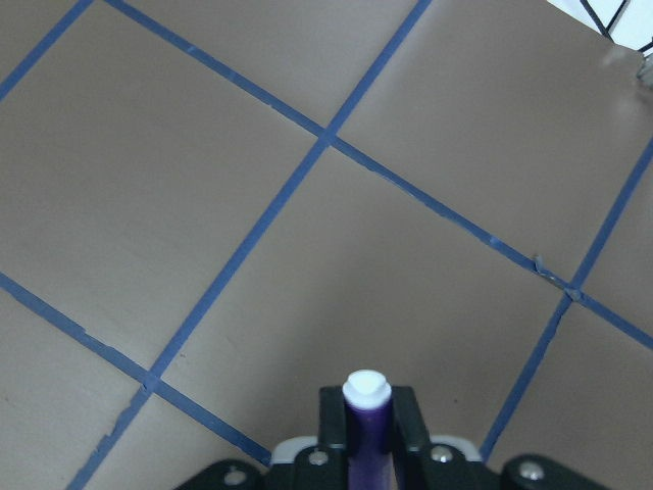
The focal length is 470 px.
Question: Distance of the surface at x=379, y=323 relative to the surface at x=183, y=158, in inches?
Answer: 8.2 in

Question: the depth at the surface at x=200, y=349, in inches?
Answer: 14.2 in

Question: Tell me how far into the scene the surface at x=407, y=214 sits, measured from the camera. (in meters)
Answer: 0.395 m

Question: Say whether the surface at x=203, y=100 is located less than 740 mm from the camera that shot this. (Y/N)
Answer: Y

